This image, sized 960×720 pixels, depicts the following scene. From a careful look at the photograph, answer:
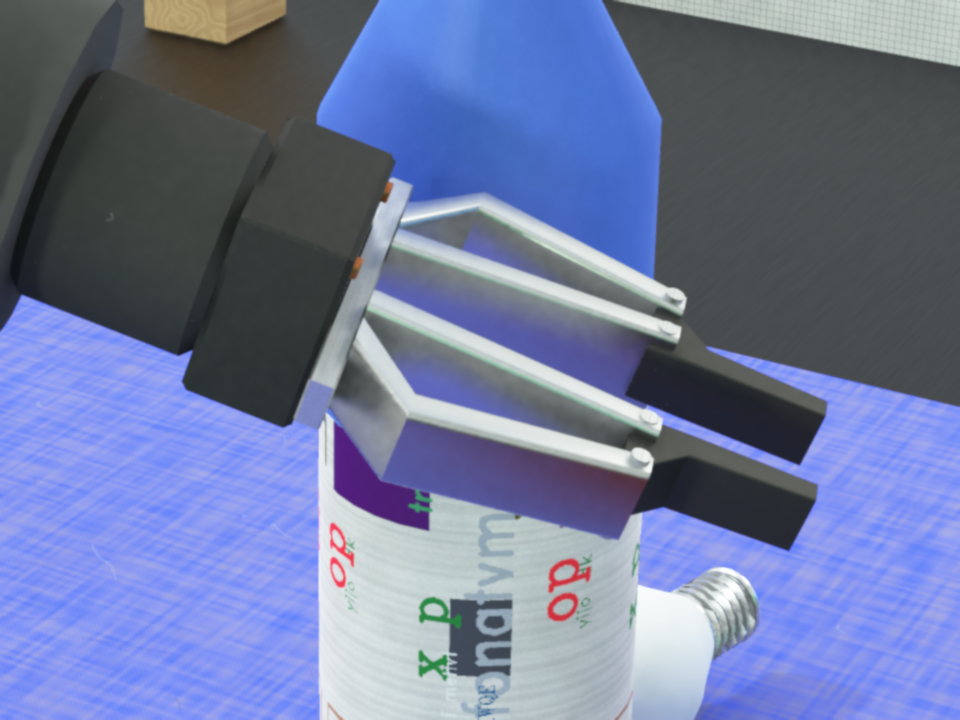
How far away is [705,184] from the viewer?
3080 millimetres

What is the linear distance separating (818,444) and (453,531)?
37.4cm

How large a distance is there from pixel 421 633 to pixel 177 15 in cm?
282.9

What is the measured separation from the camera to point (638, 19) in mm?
3598

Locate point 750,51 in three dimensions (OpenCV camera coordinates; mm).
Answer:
(339, -387, 3492)

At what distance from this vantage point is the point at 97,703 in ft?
2.909

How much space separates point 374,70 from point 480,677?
0.163 metres

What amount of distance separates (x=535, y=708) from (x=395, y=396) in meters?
0.182

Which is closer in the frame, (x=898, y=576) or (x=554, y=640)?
(x=554, y=640)

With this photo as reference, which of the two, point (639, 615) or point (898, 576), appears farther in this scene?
point (898, 576)

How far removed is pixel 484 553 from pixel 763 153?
2492mm

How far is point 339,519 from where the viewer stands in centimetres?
73.5

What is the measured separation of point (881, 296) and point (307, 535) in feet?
6.189

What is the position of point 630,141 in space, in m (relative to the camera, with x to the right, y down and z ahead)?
(0.037, -0.054, 0.689)

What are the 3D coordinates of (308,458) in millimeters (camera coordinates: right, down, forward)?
(-64, 37, 1043)

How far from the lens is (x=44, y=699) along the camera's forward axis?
0.888 meters

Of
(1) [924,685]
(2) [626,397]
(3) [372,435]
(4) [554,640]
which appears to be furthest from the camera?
(1) [924,685]

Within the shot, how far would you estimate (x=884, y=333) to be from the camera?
273.1cm

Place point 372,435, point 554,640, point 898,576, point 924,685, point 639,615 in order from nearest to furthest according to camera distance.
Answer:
point 372,435 → point 554,640 → point 639,615 → point 924,685 → point 898,576

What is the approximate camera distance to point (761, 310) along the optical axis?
2.775 m

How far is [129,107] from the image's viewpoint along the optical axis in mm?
601

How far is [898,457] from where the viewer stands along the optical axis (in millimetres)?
1053

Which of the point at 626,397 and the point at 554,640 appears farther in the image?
the point at 554,640
